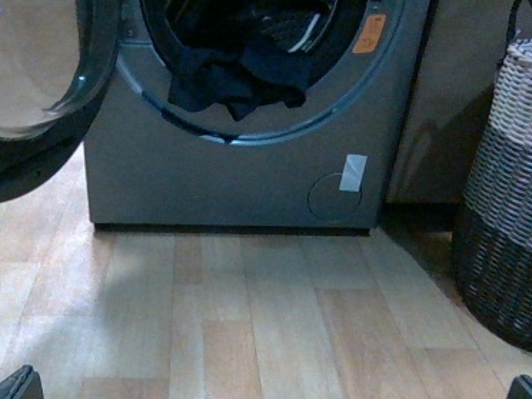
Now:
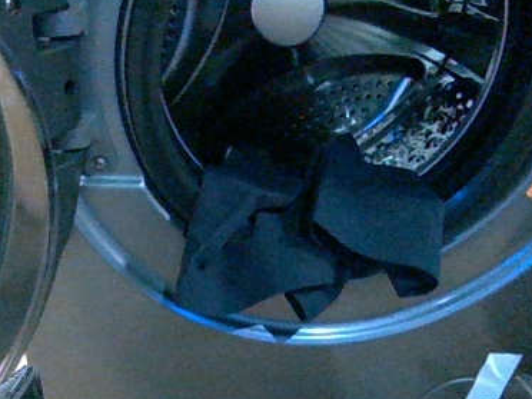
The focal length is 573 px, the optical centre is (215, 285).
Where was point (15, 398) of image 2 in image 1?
on the gripper
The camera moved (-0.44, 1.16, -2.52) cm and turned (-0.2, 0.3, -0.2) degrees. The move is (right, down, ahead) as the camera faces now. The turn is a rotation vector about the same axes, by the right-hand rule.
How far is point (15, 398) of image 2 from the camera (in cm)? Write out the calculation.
Same point in image 1: it moves with the camera, so can't triangulate
Estimated depth ~ 8.8 cm
